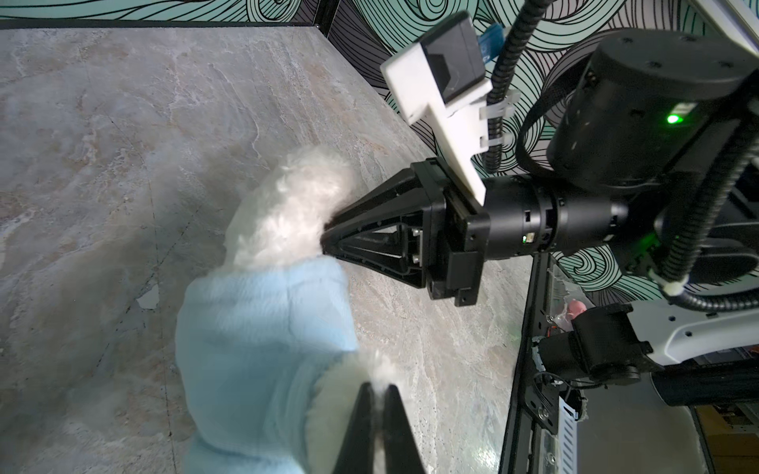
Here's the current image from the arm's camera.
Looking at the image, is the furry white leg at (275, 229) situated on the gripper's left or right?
Looks like left.

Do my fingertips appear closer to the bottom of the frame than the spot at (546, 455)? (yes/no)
No.

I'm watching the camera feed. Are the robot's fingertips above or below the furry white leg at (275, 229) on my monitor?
The robot's fingertips appear below the furry white leg at (275, 229) in the picture.

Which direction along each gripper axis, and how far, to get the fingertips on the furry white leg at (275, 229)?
The gripper should go 5.5 centimeters left, 2.6 centimeters up and 8.0 centimeters forward.

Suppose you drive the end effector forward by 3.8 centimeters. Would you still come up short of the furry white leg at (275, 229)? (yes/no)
Yes.

